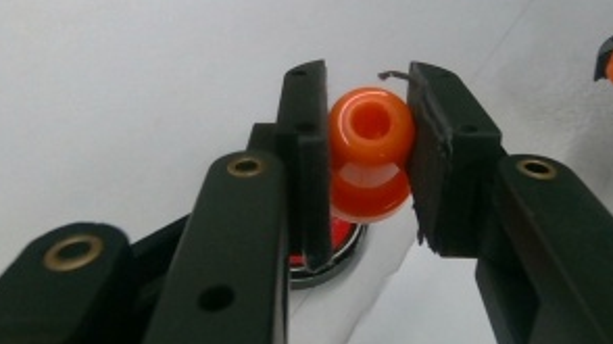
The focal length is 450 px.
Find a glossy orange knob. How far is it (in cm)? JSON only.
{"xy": [370, 117], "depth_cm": 10.4}
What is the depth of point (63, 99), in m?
0.233
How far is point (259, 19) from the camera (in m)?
0.294
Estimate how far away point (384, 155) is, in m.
0.100
